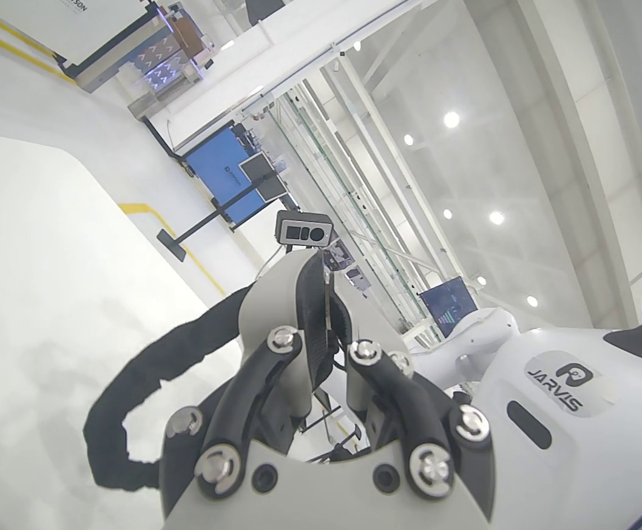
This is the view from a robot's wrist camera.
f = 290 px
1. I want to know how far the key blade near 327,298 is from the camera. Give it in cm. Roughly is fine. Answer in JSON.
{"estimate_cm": 12}
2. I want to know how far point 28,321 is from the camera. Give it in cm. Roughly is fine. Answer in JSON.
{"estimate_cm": 31}
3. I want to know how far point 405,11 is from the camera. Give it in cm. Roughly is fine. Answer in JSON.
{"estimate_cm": 372}
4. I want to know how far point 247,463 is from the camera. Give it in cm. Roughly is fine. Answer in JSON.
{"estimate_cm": 6}
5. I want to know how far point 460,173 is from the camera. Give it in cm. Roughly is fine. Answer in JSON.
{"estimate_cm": 472}
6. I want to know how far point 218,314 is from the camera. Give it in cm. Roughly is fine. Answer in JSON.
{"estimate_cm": 24}
